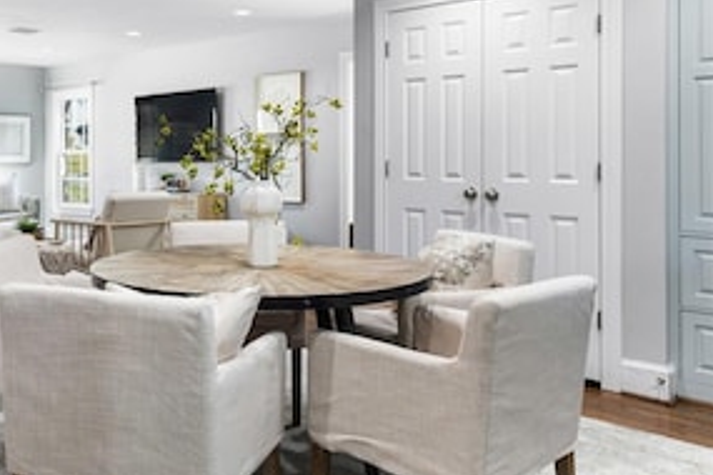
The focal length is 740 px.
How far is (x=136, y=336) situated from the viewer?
1.63m

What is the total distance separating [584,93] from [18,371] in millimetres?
3015

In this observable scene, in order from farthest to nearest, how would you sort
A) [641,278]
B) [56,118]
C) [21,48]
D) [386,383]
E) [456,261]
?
[56,118] → [21,48] → [641,278] → [456,261] → [386,383]

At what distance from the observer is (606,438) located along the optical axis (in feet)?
10.8

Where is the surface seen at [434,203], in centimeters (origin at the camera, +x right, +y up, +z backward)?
(39, 20, -426)

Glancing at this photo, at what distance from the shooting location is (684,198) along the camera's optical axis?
3.73 meters

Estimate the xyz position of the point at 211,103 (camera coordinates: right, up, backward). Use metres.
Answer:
(-1.49, 1.37, -7.32)

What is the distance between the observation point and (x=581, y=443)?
3.22m

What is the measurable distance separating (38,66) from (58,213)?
1947mm

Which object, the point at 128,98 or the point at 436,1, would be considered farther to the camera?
the point at 128,98

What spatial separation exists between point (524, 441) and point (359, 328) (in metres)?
1.06

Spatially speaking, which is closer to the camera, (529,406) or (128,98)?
(529,406)

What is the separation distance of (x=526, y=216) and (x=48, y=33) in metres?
4.87

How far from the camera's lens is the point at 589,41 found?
3.79m

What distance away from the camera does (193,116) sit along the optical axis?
7458 millimetres

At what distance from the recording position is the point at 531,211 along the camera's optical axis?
158 inches

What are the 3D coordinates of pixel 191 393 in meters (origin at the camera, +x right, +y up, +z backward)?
(-0.37, -0.34, -1.64)

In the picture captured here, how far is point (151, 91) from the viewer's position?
792 centimetres

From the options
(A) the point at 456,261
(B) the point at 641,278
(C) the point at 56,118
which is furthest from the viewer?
(C) the point at 56,118

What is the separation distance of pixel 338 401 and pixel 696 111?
2422 millimetres

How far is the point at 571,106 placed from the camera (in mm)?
3859

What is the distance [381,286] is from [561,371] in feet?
1.73

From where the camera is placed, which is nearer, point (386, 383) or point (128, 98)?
point (386, 383)
